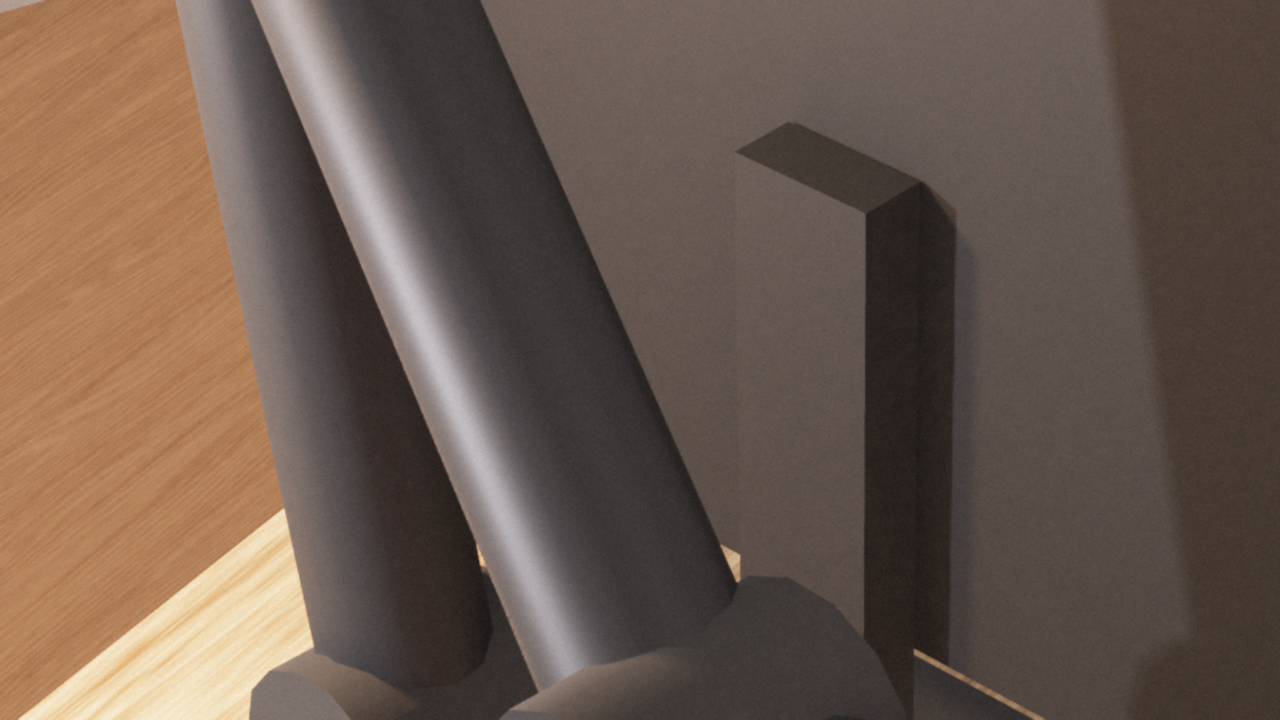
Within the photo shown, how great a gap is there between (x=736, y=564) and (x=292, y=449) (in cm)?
48.1

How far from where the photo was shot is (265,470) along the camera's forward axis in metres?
3.333

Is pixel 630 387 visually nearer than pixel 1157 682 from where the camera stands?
Yes

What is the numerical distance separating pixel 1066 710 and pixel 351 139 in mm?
465

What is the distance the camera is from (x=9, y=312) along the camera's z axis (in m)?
3.512

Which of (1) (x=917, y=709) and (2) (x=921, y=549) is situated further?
(1) (x=917, y=709)

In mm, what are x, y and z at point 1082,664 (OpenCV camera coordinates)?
(141, 97, 1515)

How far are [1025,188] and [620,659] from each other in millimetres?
400

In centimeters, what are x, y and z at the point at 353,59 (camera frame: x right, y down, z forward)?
(-6.9, -7.3, 115.1)

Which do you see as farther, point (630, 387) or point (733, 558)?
point (733, 558)

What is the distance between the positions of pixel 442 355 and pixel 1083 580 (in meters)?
0.426

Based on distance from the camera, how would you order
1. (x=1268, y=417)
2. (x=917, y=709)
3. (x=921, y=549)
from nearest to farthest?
(x=1268, y=417) < (x=921, y=549) < (x=917, y=709)

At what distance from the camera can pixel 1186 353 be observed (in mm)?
1421

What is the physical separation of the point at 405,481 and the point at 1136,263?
242 millimetres

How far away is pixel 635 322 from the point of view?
63.27 inches

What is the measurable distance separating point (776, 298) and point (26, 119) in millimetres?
2309

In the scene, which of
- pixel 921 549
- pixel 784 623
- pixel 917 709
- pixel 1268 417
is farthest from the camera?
pixel 917 709

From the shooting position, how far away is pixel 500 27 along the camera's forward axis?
1592 mm

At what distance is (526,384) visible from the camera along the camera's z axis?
1109mm

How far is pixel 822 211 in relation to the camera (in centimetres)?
147.1

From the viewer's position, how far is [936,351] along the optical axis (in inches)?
59.14

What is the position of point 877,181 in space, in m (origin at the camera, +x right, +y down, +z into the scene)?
(0.073, -0.055, 1.473)

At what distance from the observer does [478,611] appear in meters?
1.357
